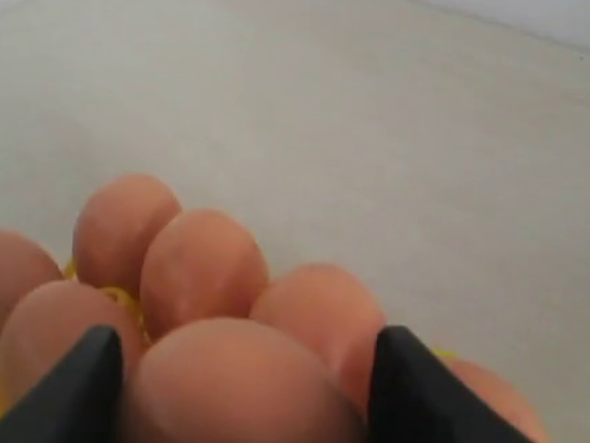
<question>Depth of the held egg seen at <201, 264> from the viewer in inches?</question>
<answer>7.8</answer>
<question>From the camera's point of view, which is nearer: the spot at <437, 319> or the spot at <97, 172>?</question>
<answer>spot at <437, 319></answer>
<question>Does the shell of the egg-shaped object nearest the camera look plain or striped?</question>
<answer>Plain, with no stripes</answer>
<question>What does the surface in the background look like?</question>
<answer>It is a plain, pale greyish-beige surface.</answer>
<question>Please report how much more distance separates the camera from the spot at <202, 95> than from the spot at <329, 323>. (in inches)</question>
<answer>11.1</answer>
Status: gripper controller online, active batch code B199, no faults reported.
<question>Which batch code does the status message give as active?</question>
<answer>B199</answer>
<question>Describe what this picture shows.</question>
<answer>Two dark, blurry gripper fingers sit on either side of a brown egg, with more brown eggs and bits of yellow material behind it on a pale surface.</answer>
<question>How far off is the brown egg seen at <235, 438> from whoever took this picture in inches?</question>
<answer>3.6</answer>
